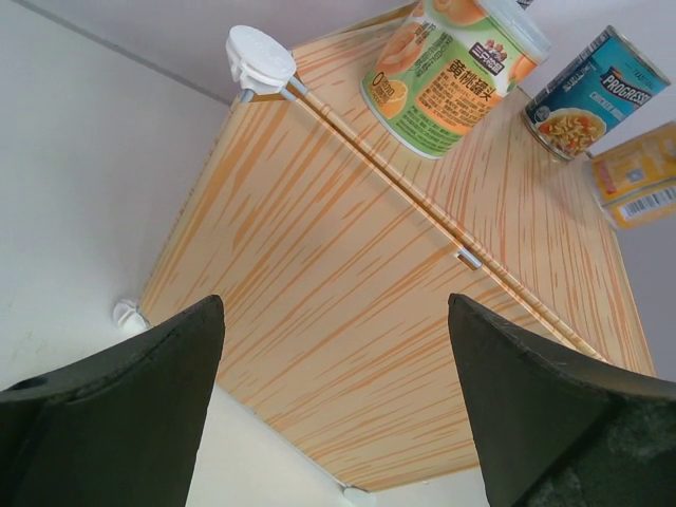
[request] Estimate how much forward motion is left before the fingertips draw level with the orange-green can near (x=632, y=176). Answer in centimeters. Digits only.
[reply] 15.1
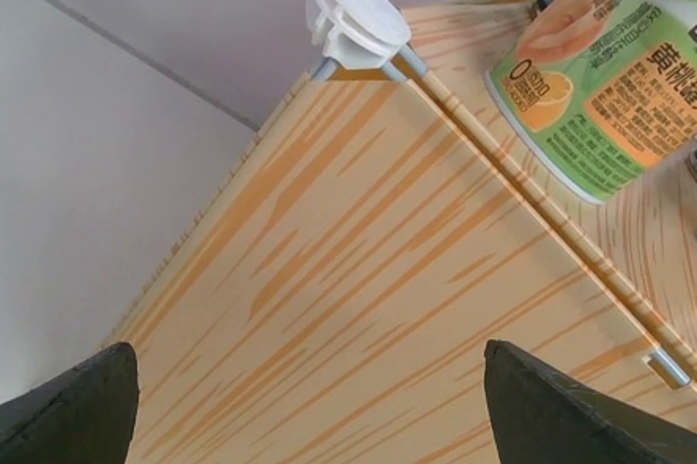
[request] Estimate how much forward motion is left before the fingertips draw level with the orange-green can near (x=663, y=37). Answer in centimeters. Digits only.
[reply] 10.7
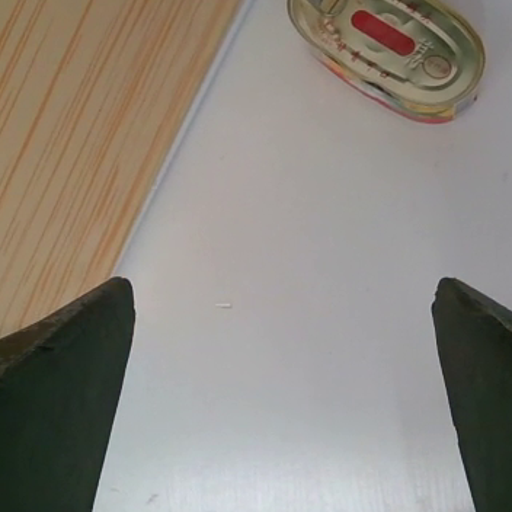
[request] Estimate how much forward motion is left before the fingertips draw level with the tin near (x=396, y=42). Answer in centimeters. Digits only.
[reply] 25.0
